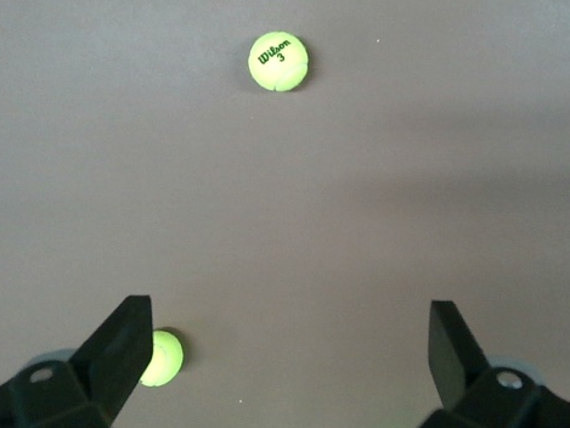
<question>The ball @ (277, 61) is on the left or the right of the end effector?
A. right B. left</question>
<answer>B.</answer>
<question>how far forward must the claw go to be level with the ball @ (277, 61)
A. 0.262 metres B. 0.373 metres C. 0.183 metres</question>
<answer>B.</answer>
<question>quick one: wrist camera frame, up or down for the fingers to point at the ball @ (277, 61)
A. down B. up</question>
<answer>B.</answer>
